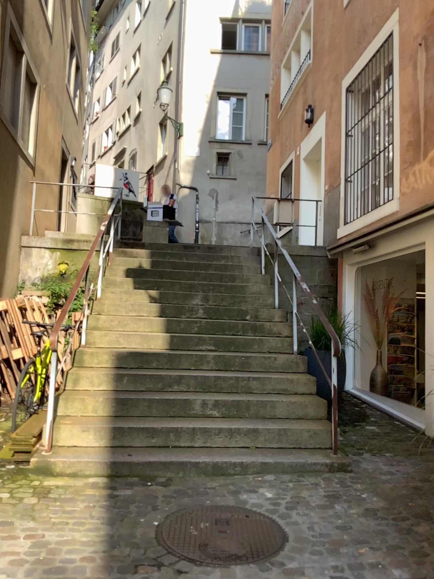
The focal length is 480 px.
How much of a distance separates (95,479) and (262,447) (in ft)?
4.38

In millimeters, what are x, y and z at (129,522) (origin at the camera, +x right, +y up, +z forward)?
(-509, -1341, 2744)

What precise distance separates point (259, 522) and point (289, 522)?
7.0 inches

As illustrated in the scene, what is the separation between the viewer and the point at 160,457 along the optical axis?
3.62 m

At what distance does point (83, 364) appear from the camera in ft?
15.7

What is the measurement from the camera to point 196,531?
2670 mm

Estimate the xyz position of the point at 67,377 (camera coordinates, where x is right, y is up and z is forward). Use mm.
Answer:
(-1412, -845, 4516)

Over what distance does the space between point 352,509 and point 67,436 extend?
2172mm

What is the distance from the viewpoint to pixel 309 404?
4.36 meters

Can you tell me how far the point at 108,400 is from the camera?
4.21 m

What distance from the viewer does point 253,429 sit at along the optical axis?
4031 millimetres

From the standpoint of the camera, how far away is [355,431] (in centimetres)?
463

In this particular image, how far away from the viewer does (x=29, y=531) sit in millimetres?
2598

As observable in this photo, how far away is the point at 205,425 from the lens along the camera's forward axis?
13.2 feet

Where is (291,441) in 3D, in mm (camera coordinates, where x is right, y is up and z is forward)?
(603, -1253, 3928)
